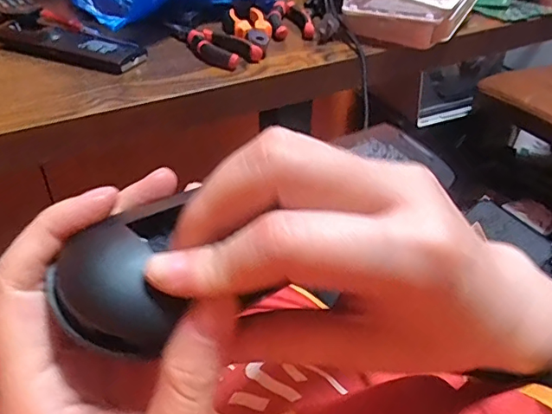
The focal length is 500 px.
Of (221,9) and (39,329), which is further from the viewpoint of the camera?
(221,9)

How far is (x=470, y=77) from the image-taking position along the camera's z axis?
1359 millimetres

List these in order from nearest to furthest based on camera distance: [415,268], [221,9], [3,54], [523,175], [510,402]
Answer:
1. [415,268]
2. [510,402]
3. [3,54]
4. [221,9]
5. [523,175]

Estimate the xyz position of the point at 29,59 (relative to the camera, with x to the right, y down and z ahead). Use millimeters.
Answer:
(-269, -161, 546)

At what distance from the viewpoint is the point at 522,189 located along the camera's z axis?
148.1 centimetres

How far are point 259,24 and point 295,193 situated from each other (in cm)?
52.1

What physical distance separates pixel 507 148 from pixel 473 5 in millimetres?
1029

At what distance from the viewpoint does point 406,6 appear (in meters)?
0.576

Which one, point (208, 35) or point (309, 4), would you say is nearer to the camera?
point (208, 35)

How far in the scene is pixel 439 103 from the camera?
1307 millimetres

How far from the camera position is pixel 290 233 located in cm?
12.2

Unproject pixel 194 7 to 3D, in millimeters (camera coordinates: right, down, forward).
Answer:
(-106, -258, 645)

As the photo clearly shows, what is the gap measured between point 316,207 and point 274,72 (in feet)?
1.391

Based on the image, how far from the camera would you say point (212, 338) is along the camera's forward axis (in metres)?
0.134

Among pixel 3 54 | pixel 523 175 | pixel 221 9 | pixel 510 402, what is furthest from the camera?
pixel 523 175

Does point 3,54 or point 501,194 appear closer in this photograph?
point 3,54

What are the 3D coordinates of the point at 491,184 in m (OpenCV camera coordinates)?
(0.688, -0.071, 1.597)

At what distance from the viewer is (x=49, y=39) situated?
558mm

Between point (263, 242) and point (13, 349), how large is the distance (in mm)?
74

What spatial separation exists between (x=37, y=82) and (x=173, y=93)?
0.450 ft

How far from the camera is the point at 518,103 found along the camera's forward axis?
1168 millimetres

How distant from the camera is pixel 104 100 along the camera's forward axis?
46.8 cm
